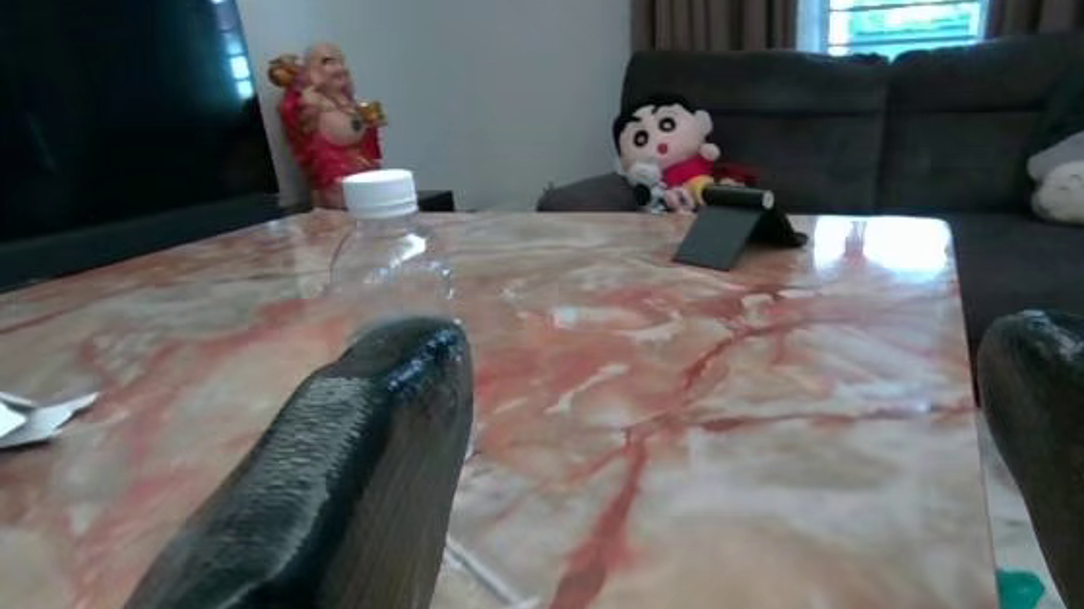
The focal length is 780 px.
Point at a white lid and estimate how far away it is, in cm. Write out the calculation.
Position in the image: (381, 192)
Edges: (346, 199), (413, 189)
Size in pixels = √((413 - 346)² + (199 - 189)²) = 68 px
True size ≈ 2.7 cm
Distance = focal length · true size / size in pixels = 780 · 2.7 / 68 = 31.0 cm
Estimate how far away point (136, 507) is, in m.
0.352
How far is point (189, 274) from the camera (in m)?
0.785
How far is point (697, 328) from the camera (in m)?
0.529
